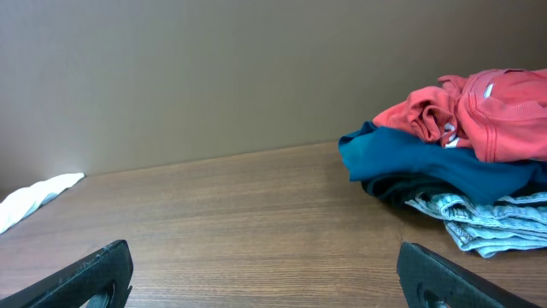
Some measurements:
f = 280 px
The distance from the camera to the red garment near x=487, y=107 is 11.9 inches.
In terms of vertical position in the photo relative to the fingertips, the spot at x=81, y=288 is further down.
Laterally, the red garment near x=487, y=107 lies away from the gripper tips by 9.4 inches right.
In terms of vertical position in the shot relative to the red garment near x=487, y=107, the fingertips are further down.
